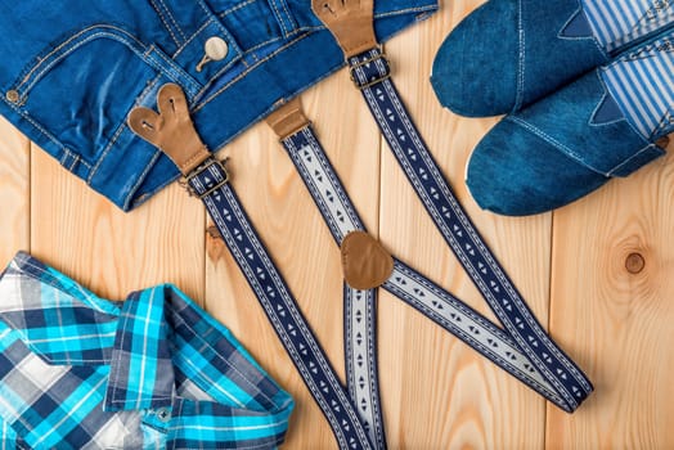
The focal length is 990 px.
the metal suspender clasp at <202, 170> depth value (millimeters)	886
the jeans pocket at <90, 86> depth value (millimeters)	866
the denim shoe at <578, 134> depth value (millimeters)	835
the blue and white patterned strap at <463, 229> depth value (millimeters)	898
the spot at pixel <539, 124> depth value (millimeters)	847
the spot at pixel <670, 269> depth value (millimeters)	896
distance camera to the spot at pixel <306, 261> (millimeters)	909
